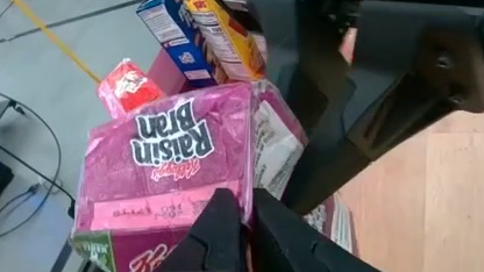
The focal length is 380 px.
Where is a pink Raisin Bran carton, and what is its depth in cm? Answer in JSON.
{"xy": [171, 151], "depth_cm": 11.4}
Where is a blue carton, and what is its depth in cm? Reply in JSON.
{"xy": [163, 12], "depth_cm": 37.1}
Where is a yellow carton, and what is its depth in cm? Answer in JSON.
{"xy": [230, 41], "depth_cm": 36.7}
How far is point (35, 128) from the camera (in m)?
2.493
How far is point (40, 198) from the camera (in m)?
1.975
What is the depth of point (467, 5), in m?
0.114
